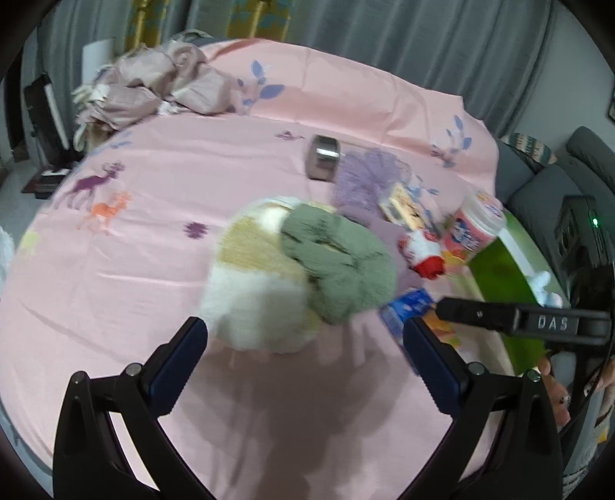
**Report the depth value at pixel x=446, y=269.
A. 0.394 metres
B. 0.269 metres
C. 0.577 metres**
B

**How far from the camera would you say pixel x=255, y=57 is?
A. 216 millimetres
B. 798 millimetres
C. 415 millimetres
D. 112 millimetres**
C

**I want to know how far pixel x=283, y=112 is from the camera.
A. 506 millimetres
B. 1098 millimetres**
A

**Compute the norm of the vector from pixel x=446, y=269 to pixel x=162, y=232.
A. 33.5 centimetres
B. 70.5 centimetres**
A

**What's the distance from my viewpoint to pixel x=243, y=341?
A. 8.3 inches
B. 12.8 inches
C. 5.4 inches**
C

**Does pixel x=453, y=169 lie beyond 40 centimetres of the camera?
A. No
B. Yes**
B

